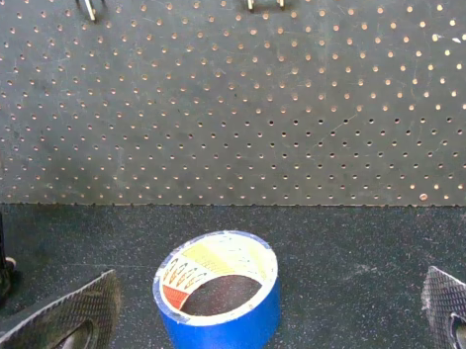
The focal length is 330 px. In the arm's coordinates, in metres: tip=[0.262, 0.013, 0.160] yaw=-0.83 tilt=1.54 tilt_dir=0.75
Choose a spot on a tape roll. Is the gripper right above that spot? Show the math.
Tape roll: at (217, 284)
Going straight down, the gripper lands: below the image
Gap right in the image ≈ -0.060 m
Gap up in the image ≈ 0.132 m
Image right, in the arm's axes = (cos(yaw), sin(yaw)) = (cos(-0.83), sin(-0.83)) = (0.675, -0.738)
Image up, in the arm's axes = (-sin(yaw), cos(yaw)) = (0.738, 0.675)
Move = gap right × image right + gap up × image up = -0.060 × (0.675, -0.738) + 0.132 × (0.738, 0.675) = (0.057, 0.133) m
Target = tip + move = (0.262, 0.013) + (0.057, 0.133) = (0.319, 0.146) m
Length of the move = √(0.057² + 0.133²) = 0.145 m
Lined up (within 0.02 m)? 0.145 ≥ 0.02, so no
